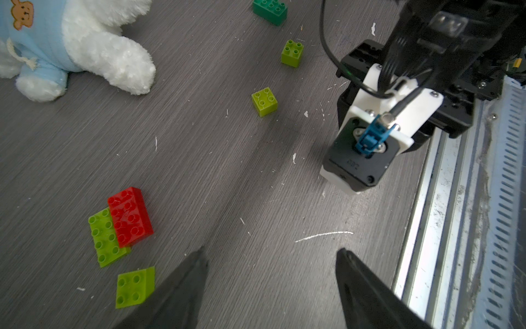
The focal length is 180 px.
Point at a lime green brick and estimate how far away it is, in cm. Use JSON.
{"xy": [110, 252], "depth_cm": 22.5}
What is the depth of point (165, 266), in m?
0.231
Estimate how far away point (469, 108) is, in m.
0.137
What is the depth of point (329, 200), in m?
0.259
